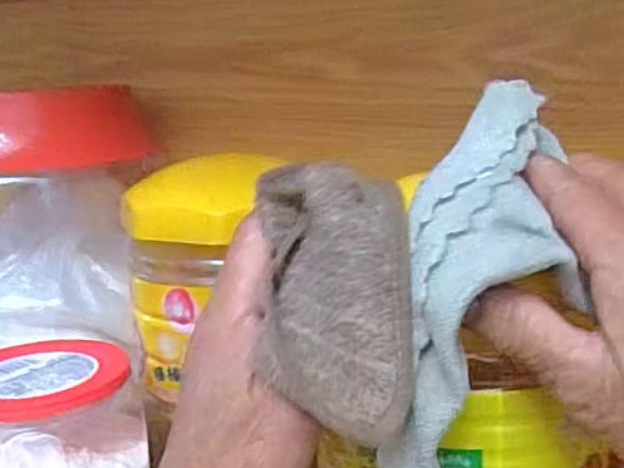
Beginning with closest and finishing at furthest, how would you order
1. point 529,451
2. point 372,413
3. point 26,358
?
point 372,413, point 529,451, point 26,358

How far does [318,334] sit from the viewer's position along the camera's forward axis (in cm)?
27.2

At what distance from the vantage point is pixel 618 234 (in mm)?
255

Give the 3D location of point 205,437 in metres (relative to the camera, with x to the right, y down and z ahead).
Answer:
(-0.040, 0.076, 0.270)

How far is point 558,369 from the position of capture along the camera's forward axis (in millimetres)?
250

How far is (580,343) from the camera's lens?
0.25 metres

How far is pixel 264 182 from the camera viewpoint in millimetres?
310

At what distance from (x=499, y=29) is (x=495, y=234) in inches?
10.49

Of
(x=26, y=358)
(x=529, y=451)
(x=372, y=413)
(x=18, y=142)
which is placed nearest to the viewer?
(x=372, y=413)

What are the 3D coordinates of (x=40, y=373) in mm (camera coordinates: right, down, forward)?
(-154, 79, 402)

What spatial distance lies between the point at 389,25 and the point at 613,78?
15.3 centimetres

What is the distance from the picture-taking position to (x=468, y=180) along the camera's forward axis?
0.28 metres

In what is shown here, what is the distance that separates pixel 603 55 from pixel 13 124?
0.39m

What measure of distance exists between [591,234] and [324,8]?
33.1 centimetres

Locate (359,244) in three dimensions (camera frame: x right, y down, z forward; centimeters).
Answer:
(1.8, 0.4, 27.3)

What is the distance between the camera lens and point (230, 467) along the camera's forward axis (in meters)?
0.26

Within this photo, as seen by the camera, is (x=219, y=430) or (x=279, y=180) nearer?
(x=219, y=430)

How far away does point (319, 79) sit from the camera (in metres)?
0.53

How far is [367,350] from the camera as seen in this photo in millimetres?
260

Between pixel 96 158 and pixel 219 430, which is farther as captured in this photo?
pixel 96 158

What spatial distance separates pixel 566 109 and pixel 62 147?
0.34 meters

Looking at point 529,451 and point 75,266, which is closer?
point 529,451

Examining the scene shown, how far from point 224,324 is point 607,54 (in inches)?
12.11
